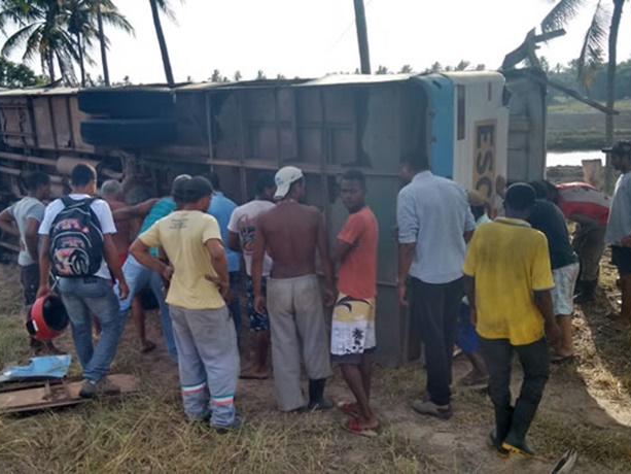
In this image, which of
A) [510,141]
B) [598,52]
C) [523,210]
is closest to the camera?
[523,210]

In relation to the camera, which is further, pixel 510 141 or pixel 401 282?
pixel 510 141

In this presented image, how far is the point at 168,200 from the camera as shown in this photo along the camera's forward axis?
552cm

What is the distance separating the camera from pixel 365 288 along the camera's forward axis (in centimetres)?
450

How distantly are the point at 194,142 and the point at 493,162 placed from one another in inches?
130

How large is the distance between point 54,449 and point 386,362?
2.85 metres

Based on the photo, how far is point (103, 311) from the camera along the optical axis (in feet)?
16.1

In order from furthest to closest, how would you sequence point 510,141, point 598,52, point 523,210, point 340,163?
point 598,52, point 510,141, point 340,163, point 523,210

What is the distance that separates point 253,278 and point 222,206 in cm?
101

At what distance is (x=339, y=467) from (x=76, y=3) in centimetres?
3053

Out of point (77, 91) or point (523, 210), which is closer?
point (523, 210)

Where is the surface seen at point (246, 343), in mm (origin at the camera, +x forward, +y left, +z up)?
(6373, 689, -1062)

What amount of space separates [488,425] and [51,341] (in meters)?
4.25

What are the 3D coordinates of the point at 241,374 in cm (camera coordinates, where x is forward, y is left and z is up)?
(565, 66, -122)

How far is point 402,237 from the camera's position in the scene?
471 centimetres

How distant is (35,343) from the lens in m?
6.12

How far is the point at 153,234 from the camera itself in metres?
4.44

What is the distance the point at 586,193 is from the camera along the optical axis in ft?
22.6

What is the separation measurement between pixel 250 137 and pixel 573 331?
12.6ft

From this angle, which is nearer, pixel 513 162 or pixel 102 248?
pixel 102 248

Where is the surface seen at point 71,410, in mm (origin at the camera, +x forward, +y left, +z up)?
(4859, 1873, -1332)

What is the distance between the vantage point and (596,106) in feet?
24.2

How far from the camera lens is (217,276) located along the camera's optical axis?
436 cm
